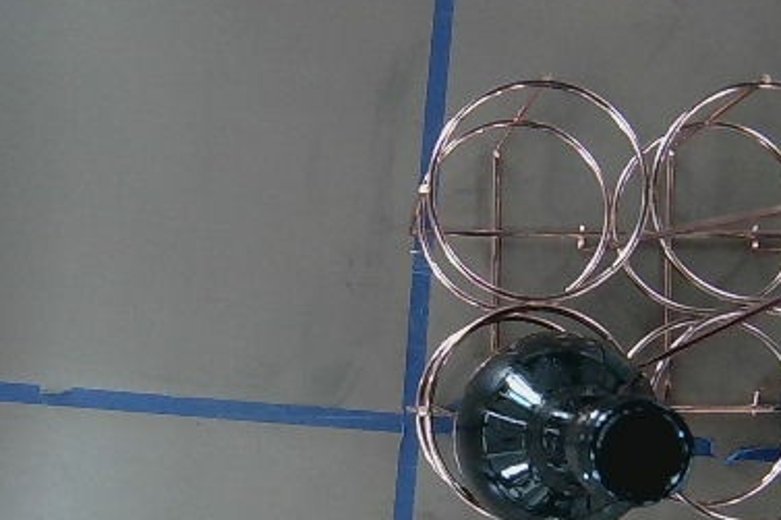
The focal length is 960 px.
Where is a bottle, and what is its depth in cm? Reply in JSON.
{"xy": [566, 444], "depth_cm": 26.8}
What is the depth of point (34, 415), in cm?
48.9
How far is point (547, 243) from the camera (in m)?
0.49
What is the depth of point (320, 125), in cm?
48.5
